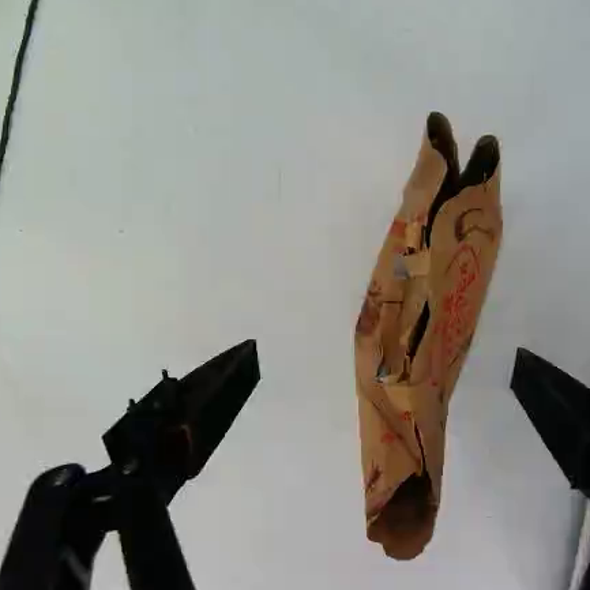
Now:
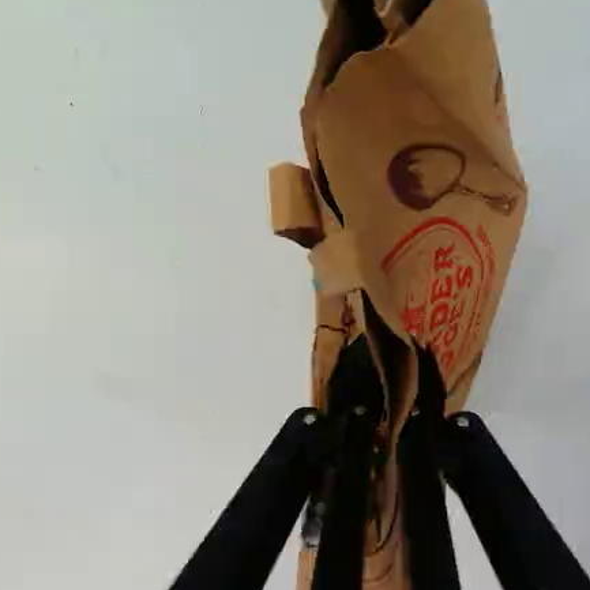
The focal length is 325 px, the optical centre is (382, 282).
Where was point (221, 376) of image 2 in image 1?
[283, 353]
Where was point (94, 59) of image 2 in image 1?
[204, 132]
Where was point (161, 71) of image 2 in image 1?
[250, 141]
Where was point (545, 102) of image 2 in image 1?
[516, 159]
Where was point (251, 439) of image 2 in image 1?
[303, 400]
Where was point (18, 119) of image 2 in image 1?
[149, 171]
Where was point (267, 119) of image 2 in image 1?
[321, 172]
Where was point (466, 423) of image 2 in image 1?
on the gripper
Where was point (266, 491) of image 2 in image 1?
on the gripper
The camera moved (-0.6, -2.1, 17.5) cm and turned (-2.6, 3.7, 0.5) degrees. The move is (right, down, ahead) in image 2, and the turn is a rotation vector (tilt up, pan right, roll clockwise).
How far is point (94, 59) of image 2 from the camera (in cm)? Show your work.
Match in image 1: (204, 132)
Lens distortion: too large to triangulate
Depth ≈ 41.9 cm
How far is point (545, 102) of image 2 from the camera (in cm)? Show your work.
Match in image 1: (516, 159)
Lens distortion: small
Without the rotation = (516, 159) rotated by (2.6, -3.7, -0.5) degrees = (493, 144)
Parallax in x = 493 - 545 = -52 px
Pixels from centre = 493 - 382 = 111 px
Depth = (focal length × move right - pixels from centre × move ahead) / parallax = (325 × (-0.6) - 111 × 17.5) / (-52) = (-195 - 1942.5) / (-52) = -2137.5 / (-52) = 41.1 cm
